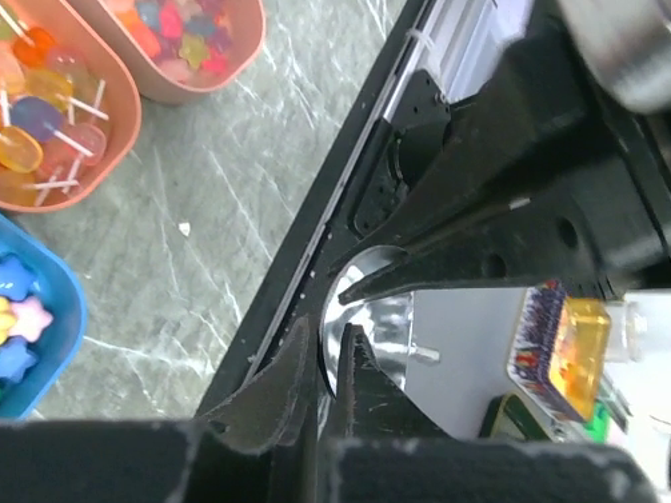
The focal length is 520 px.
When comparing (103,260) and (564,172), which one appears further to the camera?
(103,260)

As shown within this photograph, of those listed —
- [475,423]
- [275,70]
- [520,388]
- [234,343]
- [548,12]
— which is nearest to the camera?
[548,12]

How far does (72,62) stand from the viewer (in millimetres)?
288

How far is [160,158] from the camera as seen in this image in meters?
0.344

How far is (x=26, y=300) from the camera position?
27.3 centimetres

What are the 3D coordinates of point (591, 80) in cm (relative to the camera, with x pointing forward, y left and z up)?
(9.9, -4.9, 3.3)

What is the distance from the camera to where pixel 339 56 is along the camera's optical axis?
463mm

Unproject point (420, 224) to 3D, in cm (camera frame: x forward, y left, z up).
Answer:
(15.4, -2.5, 0.8)

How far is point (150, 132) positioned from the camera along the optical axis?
0.340 metres

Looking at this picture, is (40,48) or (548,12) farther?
(40,48)

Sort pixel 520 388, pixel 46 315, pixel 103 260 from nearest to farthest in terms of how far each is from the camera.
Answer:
pixel 46 315 < pixel 103 260 < pixel 520 388

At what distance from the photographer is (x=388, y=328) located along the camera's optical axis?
178mm

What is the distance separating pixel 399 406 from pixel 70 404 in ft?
0.903

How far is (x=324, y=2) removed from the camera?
0.454 m

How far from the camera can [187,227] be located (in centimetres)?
35.5

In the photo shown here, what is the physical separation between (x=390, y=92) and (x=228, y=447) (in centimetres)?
50.3

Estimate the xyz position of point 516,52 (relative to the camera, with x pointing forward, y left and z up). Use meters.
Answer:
(0.103, -0.036, 0.039)

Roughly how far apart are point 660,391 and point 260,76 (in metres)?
1.019

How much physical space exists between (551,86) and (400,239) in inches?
2.80

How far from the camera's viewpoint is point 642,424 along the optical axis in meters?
0.970

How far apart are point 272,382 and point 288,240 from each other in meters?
0.328

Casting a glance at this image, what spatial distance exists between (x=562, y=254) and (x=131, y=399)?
0.953ft

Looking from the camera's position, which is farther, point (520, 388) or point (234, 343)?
point (520, 388)
